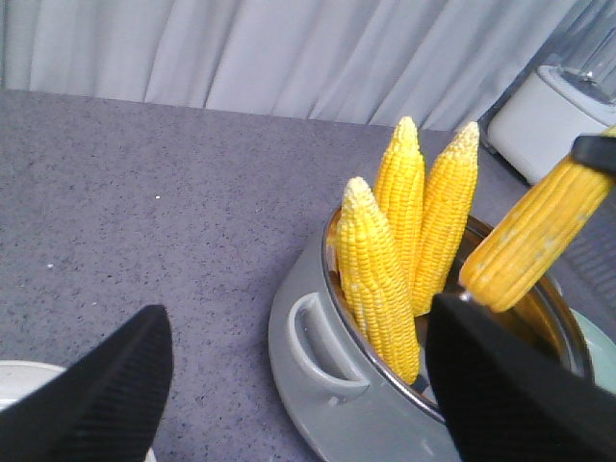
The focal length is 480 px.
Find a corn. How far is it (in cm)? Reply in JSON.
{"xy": [375, 288], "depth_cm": 32.6}
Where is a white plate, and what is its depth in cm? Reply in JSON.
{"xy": [22, 377], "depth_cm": 32.0}
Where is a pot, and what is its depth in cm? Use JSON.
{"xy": [356, 413], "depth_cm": 31.8}
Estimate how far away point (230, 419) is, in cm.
38.0
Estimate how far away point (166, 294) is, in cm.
43.9
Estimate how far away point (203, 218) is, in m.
0.525
